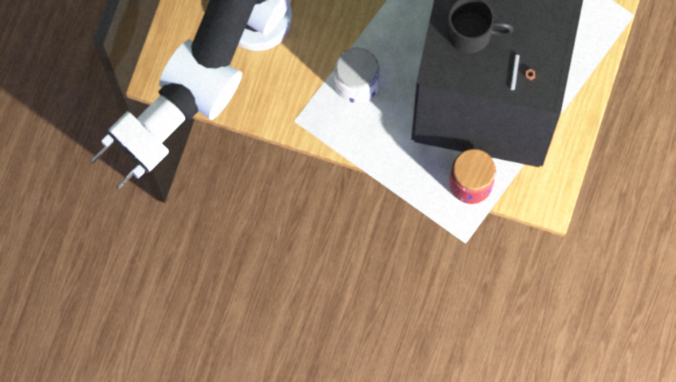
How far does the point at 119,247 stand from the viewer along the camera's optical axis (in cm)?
522.9

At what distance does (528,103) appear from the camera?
3.92 m

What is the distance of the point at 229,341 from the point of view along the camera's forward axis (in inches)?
203.81

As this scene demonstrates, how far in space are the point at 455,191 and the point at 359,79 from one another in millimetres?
281

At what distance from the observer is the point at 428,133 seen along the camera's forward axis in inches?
166.54

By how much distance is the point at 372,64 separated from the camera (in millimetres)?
4241

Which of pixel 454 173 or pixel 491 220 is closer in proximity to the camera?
pixel 454 173

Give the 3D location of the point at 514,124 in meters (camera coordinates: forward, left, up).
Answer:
(4.040, -0.321, 0.121)

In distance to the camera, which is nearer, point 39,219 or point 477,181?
point 477,181

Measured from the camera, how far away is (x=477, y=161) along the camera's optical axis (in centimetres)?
418.4

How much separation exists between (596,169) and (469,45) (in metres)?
1.44

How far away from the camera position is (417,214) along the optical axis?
17.194 feet

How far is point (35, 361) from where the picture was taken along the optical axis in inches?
203.57

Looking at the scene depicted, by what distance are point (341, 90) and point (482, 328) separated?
1082 millimetres

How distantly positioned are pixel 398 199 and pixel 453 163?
3.449 ft

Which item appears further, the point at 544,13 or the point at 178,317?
the point at 178,317

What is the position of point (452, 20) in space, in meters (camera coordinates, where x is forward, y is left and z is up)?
(3.942, -0.203, 0.303)
